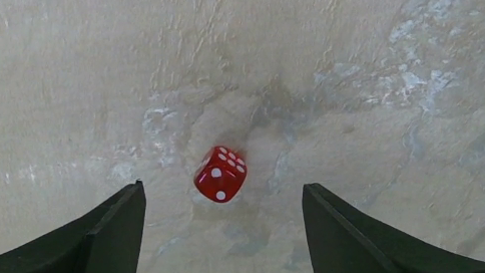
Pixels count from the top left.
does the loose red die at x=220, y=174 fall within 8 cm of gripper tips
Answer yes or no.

Yes.

